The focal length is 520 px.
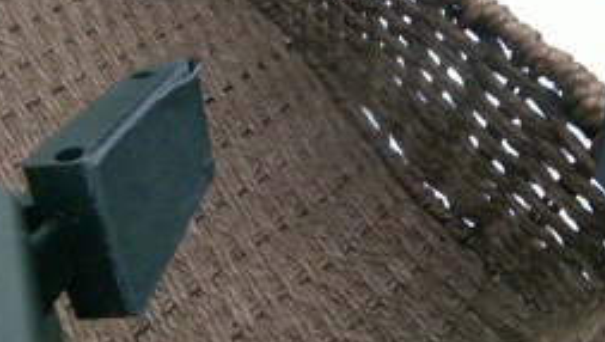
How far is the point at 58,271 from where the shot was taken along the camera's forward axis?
0.075 meters

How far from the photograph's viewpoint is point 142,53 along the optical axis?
11.04 inches

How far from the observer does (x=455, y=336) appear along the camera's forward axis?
0.210 metres

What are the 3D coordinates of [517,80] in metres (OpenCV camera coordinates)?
(0.063, -0.027, 0.145)

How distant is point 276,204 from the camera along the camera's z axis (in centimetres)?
23.9

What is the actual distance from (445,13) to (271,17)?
5.73 inches

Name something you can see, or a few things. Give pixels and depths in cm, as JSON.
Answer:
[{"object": "basket", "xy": [228, 247], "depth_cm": 23.1}]

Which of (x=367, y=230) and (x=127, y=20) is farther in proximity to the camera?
(x=127, y=20)

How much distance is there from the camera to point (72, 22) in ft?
0.953

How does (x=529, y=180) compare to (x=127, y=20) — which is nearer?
(x=529, y=180)

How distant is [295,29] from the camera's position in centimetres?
26.8

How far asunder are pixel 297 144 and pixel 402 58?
78 mm

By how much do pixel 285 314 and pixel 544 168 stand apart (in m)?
0.118

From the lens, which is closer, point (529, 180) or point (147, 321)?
point (529, 180)

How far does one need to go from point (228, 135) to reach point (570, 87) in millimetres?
166

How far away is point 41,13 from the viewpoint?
294 millimetres

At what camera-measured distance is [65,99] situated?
0.881ft

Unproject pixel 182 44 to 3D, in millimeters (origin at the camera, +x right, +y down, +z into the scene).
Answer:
(-62, -67, 282)
